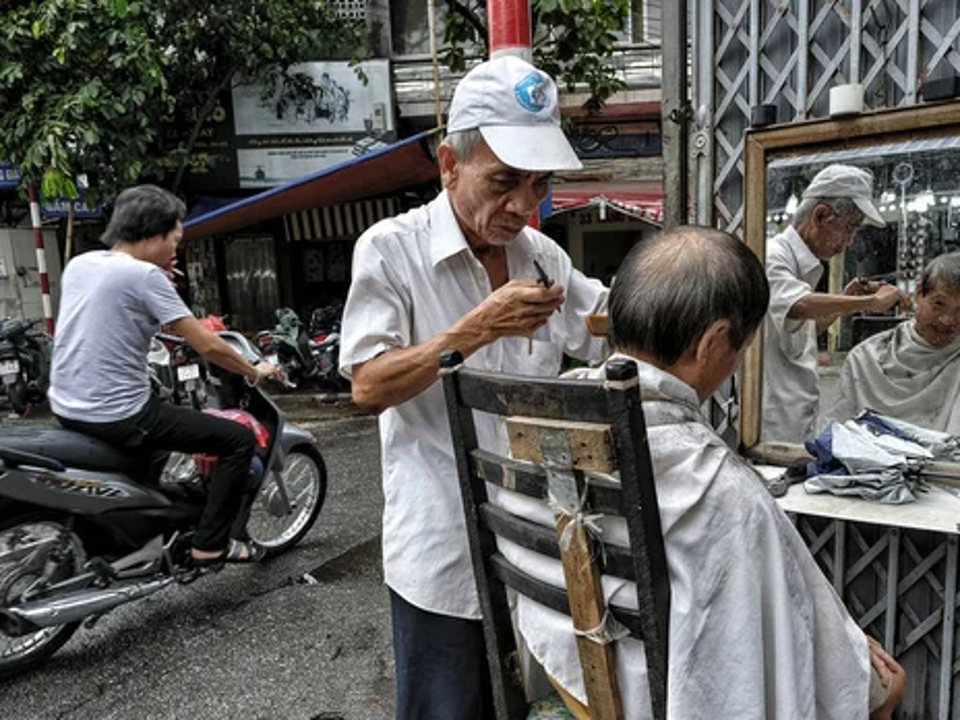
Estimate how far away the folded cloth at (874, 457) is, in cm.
213.7
